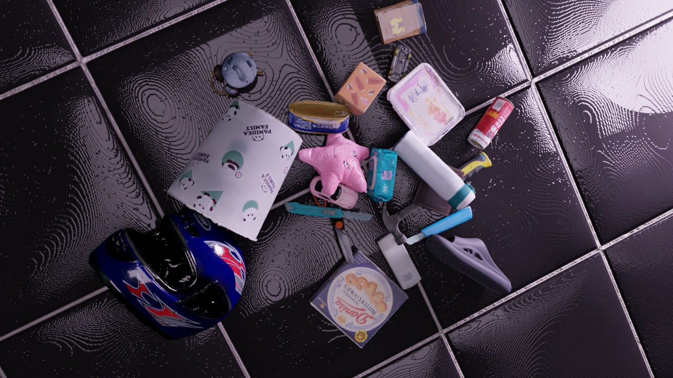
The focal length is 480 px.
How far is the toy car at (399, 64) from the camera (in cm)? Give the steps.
Edges: (405, 45), (394, 82)
Real span across the view ≈ 9.6 cm
Span in pixels = √((405 - 394)² + (82 - 45)²) = 39 px
Depth = focal length × real span / span in pixels = 480 × 9.6 / 39 = 118.2 cm
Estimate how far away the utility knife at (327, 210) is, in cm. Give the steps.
Edges: (284, 206), (371, 218)
Real span across the view ≈ 21.3 cm
Span in pixels = √((371 - 284)² + (218 - 206)²) = 88 px
Depth = focal length × real span / span in pixels = 480 × 21.3 / 88 = 116.2 cm
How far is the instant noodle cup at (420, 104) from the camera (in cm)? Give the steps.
Edges: (404, 76), (449, 131)
Real span across the view ≈ 17.5 cm
Span in pixels = √((449 - 404)² + (131 - 76)²) = 71 px
Depth = focal length × real span / span in pixels = 480 × 17.5 / 71 = 118.3 cm
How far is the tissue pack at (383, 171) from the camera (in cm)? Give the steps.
Edges: (383, 148), (377, 202)
Real span across the view ≈ 13.4 cm
Span in pixels = √((383 - 377)² + (202 - 148)²) = 54 px
Depth = focal length × real span / span in pixels = 480 × 13.4 / 54 = 119.1 cm
